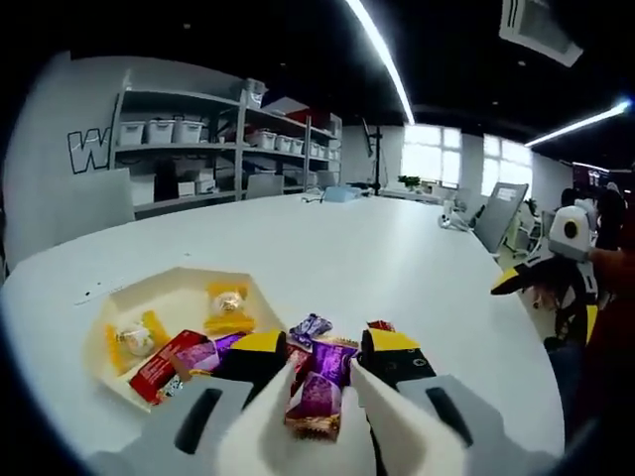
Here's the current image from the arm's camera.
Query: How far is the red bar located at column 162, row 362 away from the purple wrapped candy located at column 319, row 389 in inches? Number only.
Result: 4.7
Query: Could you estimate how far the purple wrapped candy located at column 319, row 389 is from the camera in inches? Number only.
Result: 4.5
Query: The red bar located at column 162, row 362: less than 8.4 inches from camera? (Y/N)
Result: Y
